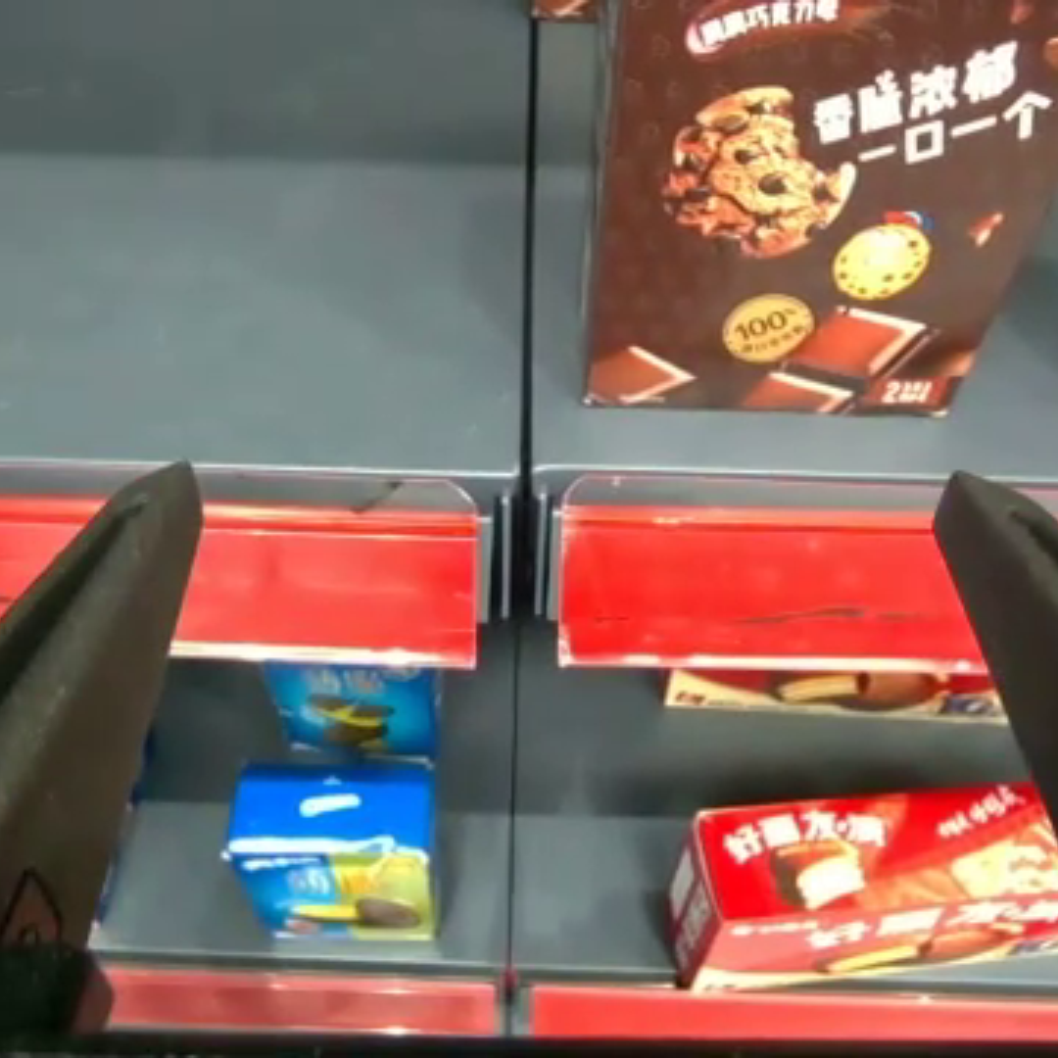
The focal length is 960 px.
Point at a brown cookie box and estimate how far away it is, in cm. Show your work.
Pixel: (847, 133)
Opposite edges: (598, 207), (1044, 207)
Size in pixels = 1044 − 598 = 446 px
Actual size ≈ 9.1 cm
Distance from the camera = focal length × actual size / size in pixels = 960 × 9.1 / 446 = 19.6 cm
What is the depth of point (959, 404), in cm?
24.2
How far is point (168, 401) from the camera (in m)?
0.244
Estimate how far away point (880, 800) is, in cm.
48.9
